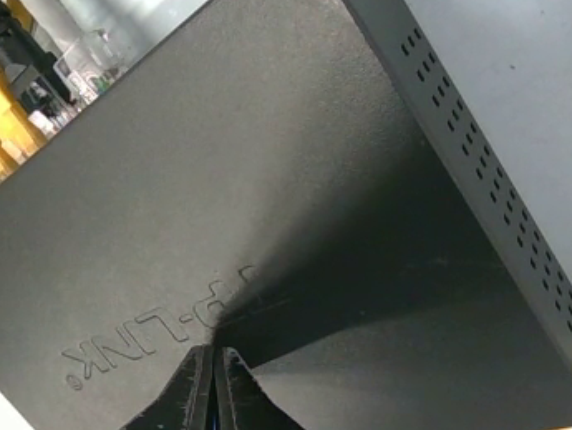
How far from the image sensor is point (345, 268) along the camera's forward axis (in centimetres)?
12.7

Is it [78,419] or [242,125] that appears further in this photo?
[78,419]

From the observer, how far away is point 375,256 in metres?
0.12

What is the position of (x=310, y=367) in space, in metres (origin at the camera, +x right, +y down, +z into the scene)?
(0.005, 0.034, 0.142)

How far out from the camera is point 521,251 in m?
0.12

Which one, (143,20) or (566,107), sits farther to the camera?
(143,20)

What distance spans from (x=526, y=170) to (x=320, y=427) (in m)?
0.07

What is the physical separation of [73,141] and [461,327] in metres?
0.09

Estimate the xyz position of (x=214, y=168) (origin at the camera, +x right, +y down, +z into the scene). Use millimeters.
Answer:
(-14, -9, 127)

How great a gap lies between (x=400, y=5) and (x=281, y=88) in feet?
0.09

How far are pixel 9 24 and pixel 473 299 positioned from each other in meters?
0.11

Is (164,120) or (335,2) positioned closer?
(335,2)

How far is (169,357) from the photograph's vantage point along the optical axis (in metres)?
0.16

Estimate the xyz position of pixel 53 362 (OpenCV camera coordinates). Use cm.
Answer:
(-6.7, 4.2, 17.8)

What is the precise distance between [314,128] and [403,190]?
0.061 ft

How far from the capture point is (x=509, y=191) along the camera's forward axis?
0.13 m

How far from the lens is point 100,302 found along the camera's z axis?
158 mm

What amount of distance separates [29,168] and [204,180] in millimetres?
46

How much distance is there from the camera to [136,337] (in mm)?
160

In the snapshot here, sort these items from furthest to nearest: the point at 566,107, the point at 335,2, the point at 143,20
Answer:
the point at 143,20, the point at 566,107, the point at 335,2

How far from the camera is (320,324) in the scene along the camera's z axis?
0.14 metres

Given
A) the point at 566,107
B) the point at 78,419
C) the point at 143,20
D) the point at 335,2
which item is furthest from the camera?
the point at 78,419

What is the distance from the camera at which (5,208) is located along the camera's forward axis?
0.15 metres
